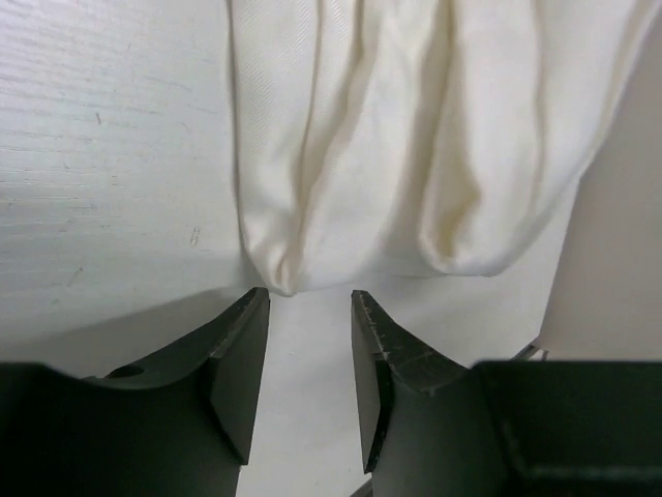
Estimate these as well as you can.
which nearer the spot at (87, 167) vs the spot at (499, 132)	the spot at (87, 167)
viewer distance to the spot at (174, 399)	6.2 cm
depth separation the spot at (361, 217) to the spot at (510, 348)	36.2 cm
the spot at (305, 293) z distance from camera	19.3 cm
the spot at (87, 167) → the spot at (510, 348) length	55.6 cm
